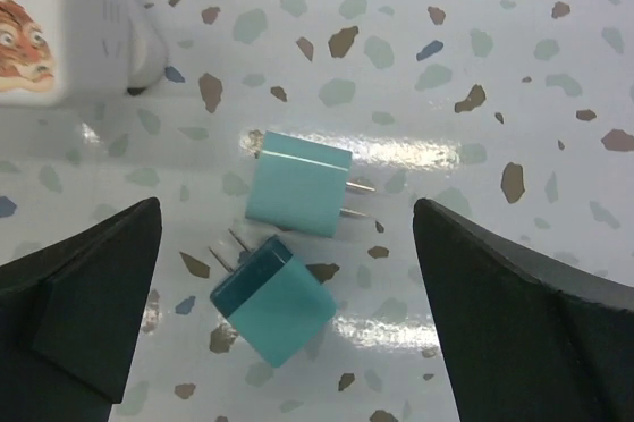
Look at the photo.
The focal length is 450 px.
Prompt: Does the teal block @ (299, 178) measure less than 2 centimetres from side to side?
A) No B) Yes
Response: A

Prompt: Next, the distance between the teal charger @ (270, 297) and the teal block @ (299, 178).
A) 4 centimetres B) 5 centimetres
Response: B

Prompt: What depth would a depth sensor at the camera report for the teal block @ (299, 178)?
A) 40 centimetres B) 20 centimetres
Response: B

